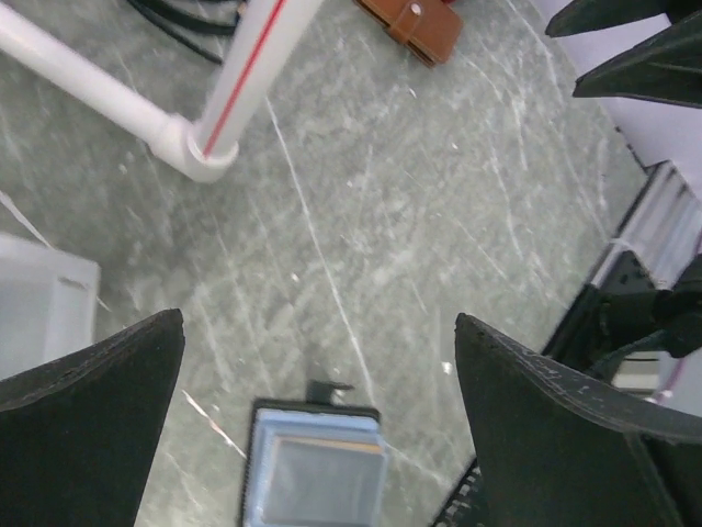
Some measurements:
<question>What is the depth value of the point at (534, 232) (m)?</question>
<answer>0.511 metres.</answer>
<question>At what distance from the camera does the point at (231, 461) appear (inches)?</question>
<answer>12.6 inches.</answer>
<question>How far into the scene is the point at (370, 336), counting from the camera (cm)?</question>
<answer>39.0 centimetres.</answer>
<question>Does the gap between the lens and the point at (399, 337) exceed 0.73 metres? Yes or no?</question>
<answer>No.</answer>
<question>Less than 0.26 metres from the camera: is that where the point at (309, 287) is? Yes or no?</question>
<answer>No.</answer>
